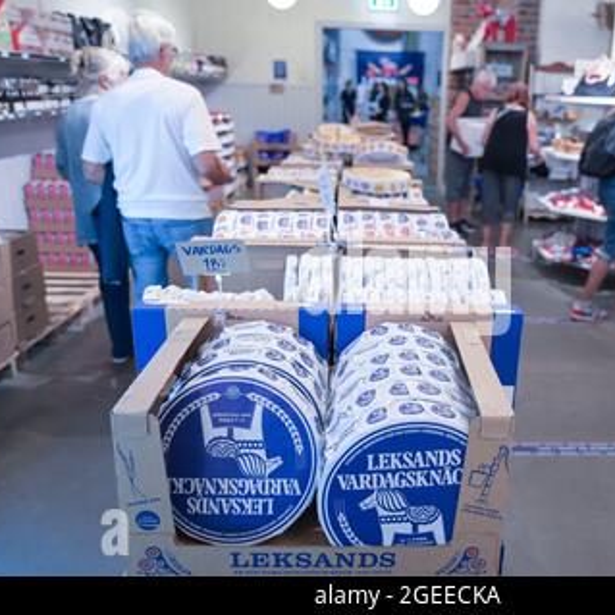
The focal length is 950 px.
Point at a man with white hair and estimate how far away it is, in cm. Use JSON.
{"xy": [157, 151], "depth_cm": 412.3}
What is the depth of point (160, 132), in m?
4.076
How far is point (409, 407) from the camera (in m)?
2.421
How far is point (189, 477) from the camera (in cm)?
245.1
